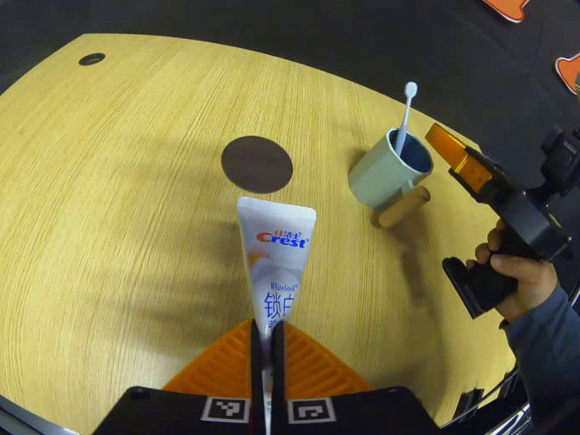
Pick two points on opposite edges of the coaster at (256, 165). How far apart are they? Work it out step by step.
Physical span ≈ 8.9 cm
Edges: (221, 165), (292, 165)
Apparent span = 292 - 221 = 71 px
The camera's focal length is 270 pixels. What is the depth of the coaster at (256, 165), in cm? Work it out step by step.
Depth = focal length * physical span / apparent span = 270 * 8.9 / 71 = 33.8 cm
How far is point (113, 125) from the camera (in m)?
0.291
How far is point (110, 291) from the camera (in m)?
0.203
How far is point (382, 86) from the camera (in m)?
0.492
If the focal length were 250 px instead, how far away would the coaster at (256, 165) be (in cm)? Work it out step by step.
Depth = focal length * physical span / apparent span = 250 * 8.9 / 71 = 31.3 cm
